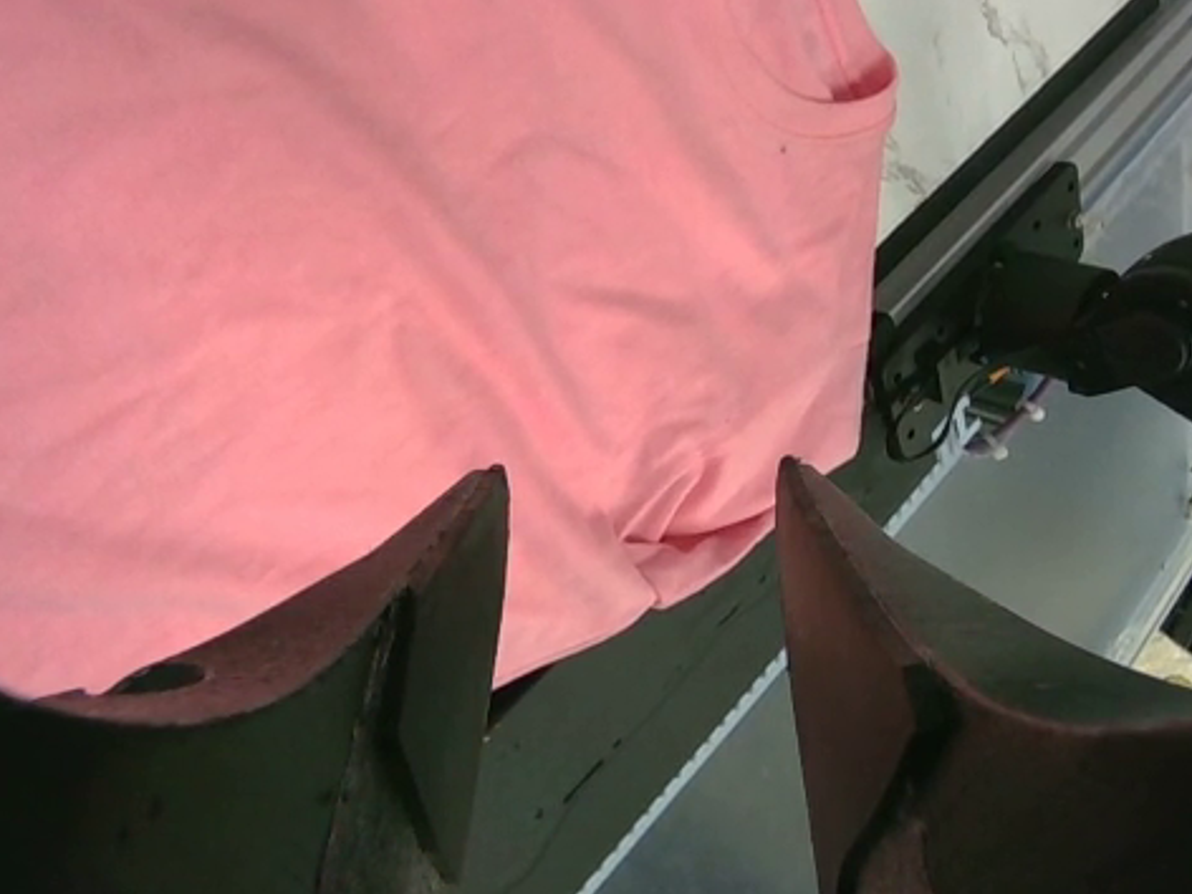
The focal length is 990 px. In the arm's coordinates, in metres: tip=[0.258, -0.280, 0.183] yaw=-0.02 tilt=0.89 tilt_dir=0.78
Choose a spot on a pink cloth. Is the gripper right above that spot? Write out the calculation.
Pink cloth: pixel (339, 127)
Where the gripper would land: (236, 294)
Error right in the image: about 0.033 m
Error up in the image: about 0.045 m
Image right, in the arm's axes = (cos(yaw), sin(yaw)) = (cos(-0.02), sin(-0.02)) = (1.000, -0.020)
Image up, in the arm's axes = (-sin(yaw), cos(yaw)) = (0.020, 1.000)
Move = error right * image right + error up * image up = 0.033 * (1.000, -0.020) + 0.045 * (0.020, 1.000) = (0.034, 0.044) m
New position = tip + move = (0.258, -0.280) + (0.034, 0.044) = (0.292, -0.236) m
Distance to move = sqrt(0.034^2 + 0.044^2) = 0.056 m
Lined up (within 0.02 m)? 0.056 >= 0.02, so no
